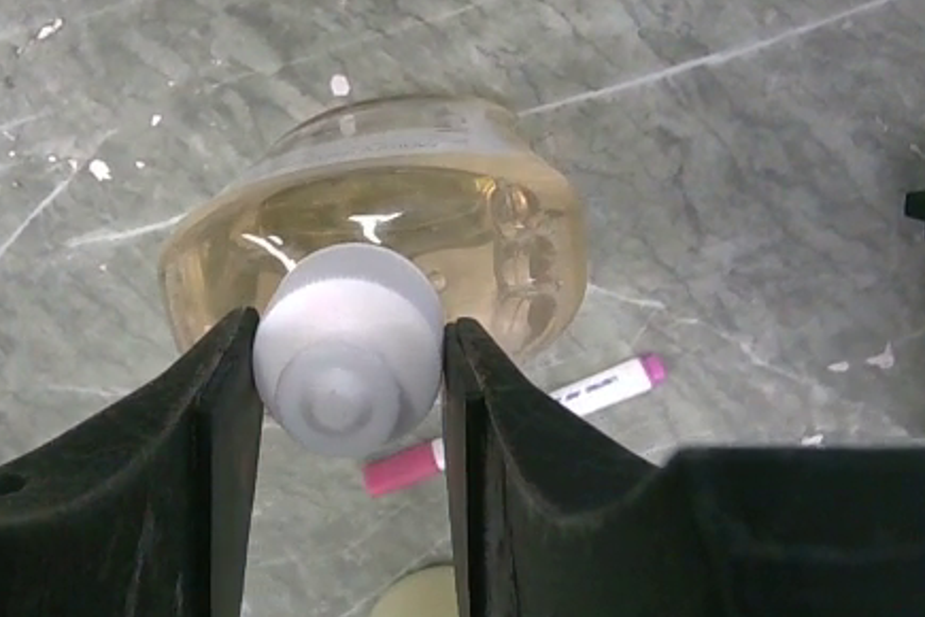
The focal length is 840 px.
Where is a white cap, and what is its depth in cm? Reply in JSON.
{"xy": [354, 324], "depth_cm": 13.2}
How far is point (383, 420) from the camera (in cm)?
13.1
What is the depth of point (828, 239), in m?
0.302
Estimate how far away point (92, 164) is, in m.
0.309
